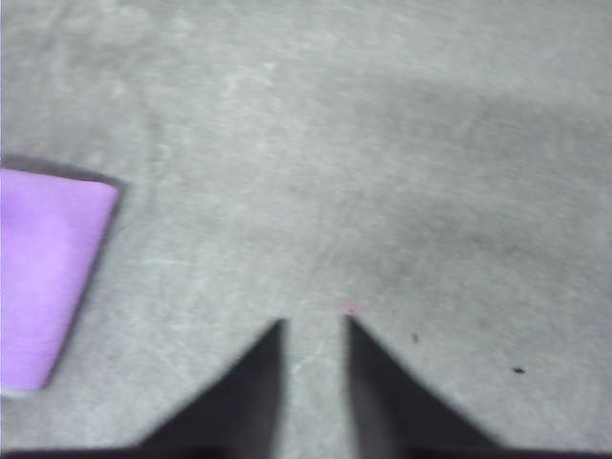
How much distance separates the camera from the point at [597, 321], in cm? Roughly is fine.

22 centimetres.

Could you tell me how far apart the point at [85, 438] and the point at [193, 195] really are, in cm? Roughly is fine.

16 centimetres.

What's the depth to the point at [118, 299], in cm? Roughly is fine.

27 centimetres.

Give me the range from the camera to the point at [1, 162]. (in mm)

312 millimetres.

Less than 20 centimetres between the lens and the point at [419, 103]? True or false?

False.

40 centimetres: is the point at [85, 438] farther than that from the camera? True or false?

False.

